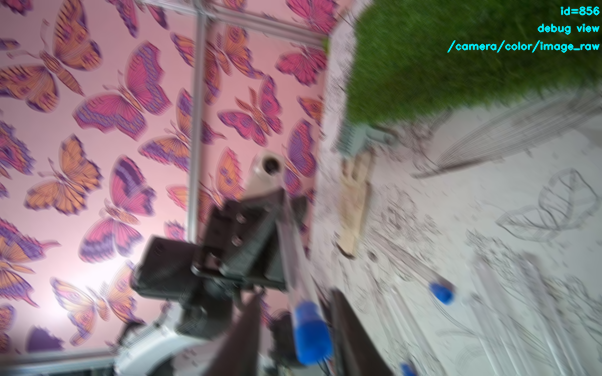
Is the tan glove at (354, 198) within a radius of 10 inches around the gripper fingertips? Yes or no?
no
